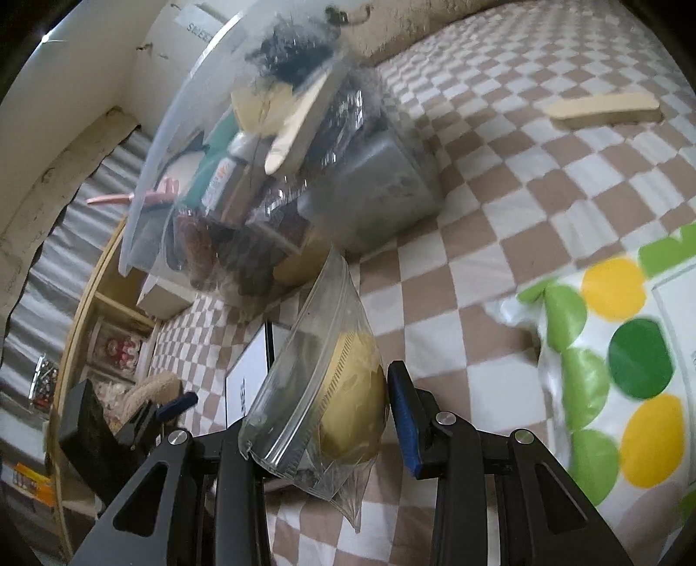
<question>Would you say point column 196, row 322 sits under 40 inches away from the camera?
(A) Yes
(B) No</question>
<answer>(A) Yes</answer>
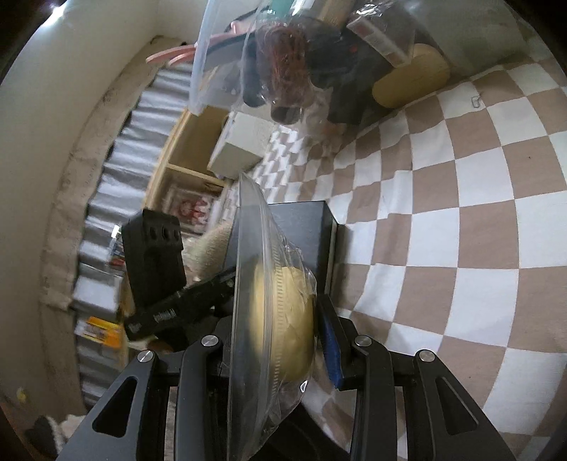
<question>Would you say point column 333, row 111 sits under 3.8 inches away from the camera?
(A) Yes
(B) No</question>
<answer>(B) No</answer>
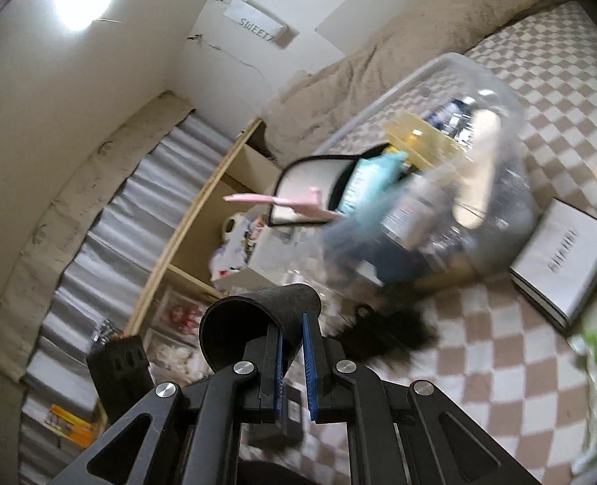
<question>Would you say point column 423, row 420 sits under 3.5 inches away from the camera?
(A) No
(B) Yes</question>
<answer>(B) Yes</answer>
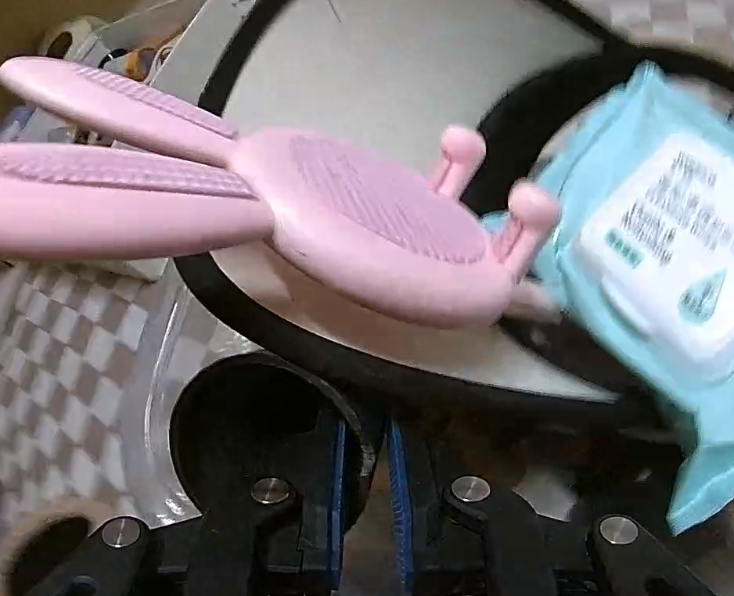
<question>Would you say point column 480, row 295 sits under 5.2 inches away from the camera?
(A) Yes
(B) No</question>
<answer>(A) Yes</answer>
